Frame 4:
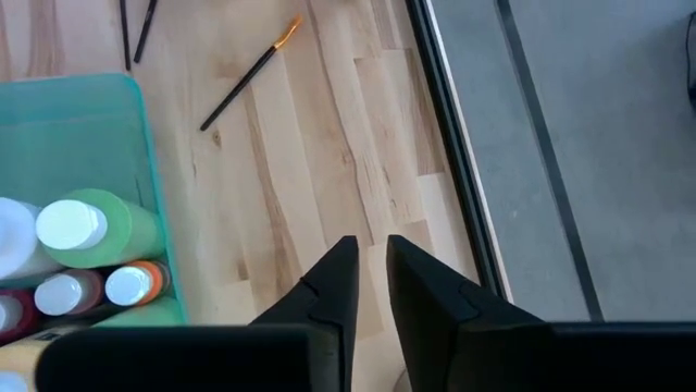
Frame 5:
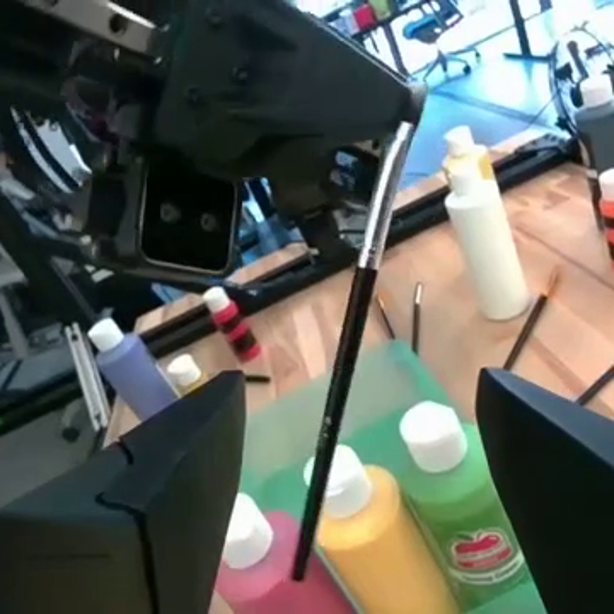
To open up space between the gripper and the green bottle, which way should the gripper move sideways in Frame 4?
right
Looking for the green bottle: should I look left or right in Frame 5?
right
